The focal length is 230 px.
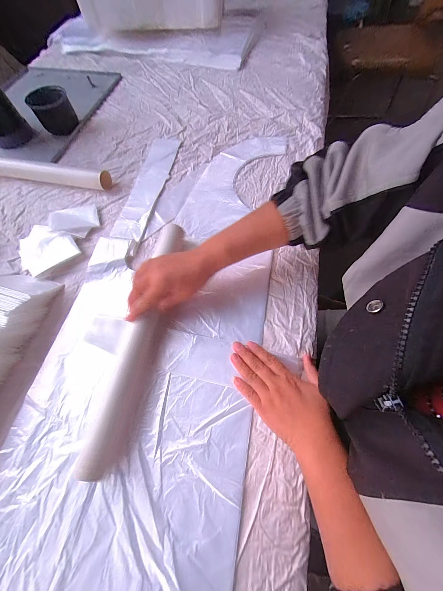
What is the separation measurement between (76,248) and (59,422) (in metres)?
0.281

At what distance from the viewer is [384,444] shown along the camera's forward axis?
0.613 ft

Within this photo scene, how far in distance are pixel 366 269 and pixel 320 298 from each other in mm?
319

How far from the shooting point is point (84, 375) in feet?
1.083

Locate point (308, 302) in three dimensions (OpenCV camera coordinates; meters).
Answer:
(0.140, 0.011, 0.372)

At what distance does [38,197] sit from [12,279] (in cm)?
21.6

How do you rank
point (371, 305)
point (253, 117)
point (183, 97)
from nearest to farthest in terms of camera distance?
1. point (371, 305)
2. point (253, 117)
3. point (183, 97)

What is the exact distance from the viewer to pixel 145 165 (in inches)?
20.68

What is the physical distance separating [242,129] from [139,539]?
2.454 ft

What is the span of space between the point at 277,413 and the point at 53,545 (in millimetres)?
285

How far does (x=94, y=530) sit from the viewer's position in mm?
257

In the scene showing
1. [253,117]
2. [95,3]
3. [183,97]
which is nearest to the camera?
[253,117]

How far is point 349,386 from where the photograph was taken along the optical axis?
173mm

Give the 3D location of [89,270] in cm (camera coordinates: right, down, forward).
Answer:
(-22.7, -4.2, 39.6)

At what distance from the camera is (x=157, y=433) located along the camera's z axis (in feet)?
0.975

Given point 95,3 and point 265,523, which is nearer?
point 265,523

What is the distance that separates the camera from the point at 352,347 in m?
0.165

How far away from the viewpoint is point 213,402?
0.310 m

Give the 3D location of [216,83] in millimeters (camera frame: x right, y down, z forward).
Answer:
(-14, -603, 657)

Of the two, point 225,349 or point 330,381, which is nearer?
point 330,381

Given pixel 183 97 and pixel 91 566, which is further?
pixel 183 97

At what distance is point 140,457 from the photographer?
286mm

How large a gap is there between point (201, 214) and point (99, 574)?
0.507 metres
